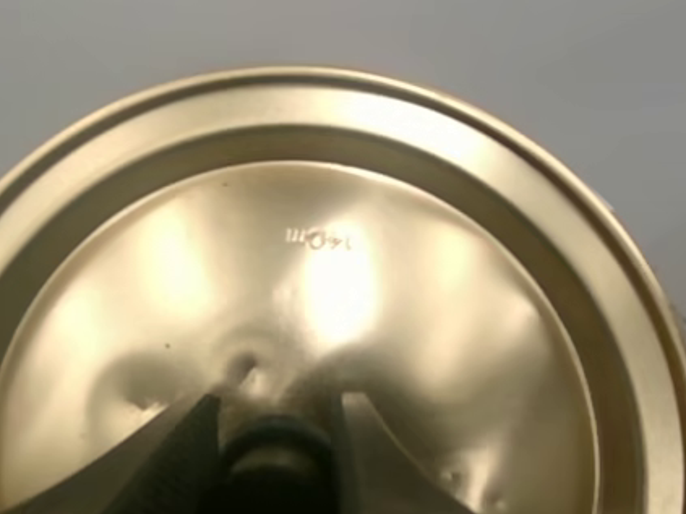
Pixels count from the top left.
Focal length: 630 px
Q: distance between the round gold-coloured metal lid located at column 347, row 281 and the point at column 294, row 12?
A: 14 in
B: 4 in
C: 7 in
C: 7 in

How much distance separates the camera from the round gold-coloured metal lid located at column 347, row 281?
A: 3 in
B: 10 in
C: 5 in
C: 5 in

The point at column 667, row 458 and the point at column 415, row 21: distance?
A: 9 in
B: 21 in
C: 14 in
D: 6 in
A: 9 in

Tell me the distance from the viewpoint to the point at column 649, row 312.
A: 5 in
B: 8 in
A: 5 in

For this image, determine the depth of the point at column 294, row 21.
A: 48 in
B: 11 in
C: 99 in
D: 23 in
B: 11 in

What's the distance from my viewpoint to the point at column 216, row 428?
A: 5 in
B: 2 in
A: 5 in

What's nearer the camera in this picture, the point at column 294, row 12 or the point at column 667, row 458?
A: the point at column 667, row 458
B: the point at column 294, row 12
A: the point at column 667, row 458

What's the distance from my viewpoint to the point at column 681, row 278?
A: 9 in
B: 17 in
B: 17 in

